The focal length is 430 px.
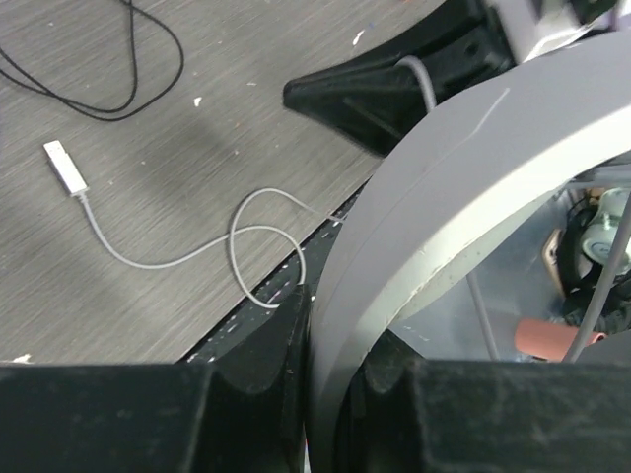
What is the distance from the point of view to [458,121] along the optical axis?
82mm

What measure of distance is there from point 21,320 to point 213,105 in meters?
0.262

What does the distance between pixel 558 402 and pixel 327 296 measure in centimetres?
6.1

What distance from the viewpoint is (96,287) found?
0.393 metres

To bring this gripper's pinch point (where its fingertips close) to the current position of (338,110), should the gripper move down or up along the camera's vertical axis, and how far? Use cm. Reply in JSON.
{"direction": "up", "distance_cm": 9.7}

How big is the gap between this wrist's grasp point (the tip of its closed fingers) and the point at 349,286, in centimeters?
6.8

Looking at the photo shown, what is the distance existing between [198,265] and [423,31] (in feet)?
1.009

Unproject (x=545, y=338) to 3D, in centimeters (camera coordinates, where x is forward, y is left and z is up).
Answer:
(76.7, -42.7, -18.9)

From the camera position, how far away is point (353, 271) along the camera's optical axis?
0.082 metres

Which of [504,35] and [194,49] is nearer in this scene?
[504,35]

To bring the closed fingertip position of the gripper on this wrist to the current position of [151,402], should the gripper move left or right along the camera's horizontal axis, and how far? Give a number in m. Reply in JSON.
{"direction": "left", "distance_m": 0.016}

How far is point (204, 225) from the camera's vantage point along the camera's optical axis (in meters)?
0.445

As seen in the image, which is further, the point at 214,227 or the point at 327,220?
the point at 327,220

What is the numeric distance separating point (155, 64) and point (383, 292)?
1.354 feet

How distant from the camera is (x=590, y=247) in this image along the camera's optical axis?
0.824 m

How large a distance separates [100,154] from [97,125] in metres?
0.025

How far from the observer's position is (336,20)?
521 mm

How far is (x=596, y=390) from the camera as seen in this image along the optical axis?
0.102 ft

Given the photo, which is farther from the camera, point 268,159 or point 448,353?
point 448,353

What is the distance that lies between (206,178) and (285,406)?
1.309 ft

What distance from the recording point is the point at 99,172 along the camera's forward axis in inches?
15.33

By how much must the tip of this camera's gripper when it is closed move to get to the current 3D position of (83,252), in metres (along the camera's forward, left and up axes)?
(0.236, 0.210, 0.004)

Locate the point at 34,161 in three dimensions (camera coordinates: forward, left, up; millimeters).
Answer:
(362, 235, 63)

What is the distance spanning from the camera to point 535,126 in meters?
0.066

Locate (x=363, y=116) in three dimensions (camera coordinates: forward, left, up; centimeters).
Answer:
(26.8, -3.0, 7.6)

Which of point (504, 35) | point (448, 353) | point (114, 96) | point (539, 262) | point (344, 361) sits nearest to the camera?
point (344, 361)

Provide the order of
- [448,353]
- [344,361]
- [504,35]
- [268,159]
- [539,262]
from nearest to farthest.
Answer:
1. [344,361]
2. [504,35]
3. [268,159]
4. [448,353]
5. [539,262]
